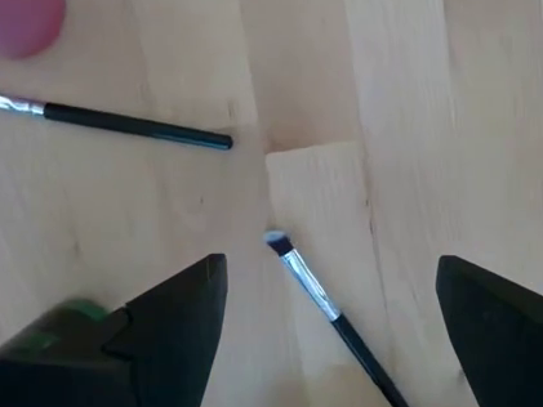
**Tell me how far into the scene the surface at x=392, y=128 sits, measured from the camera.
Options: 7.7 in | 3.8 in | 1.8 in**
7.7 in

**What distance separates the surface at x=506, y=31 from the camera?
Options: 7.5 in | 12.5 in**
7.5 in

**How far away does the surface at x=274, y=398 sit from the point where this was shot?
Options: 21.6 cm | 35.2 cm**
21.6 cm

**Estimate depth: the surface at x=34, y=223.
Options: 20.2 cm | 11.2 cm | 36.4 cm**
20.2 cm

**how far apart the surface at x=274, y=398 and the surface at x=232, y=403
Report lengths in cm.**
2.1 cm

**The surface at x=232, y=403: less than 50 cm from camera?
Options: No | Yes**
Yes

